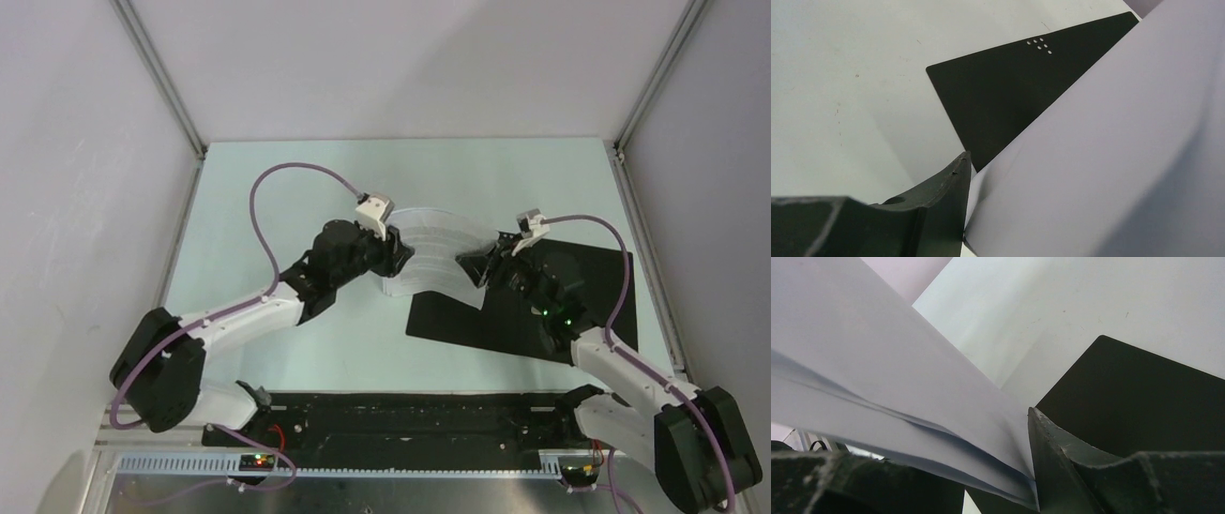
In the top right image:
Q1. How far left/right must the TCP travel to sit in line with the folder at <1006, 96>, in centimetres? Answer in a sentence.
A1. In the left-right direction, the folder at <1006, 96> is displaced from the claw by 1.3 cm right.

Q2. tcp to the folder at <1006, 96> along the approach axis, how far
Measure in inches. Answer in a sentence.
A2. For the fingertips to be even with the folder at <1006, 96>, the arm must advance 7.5 in.

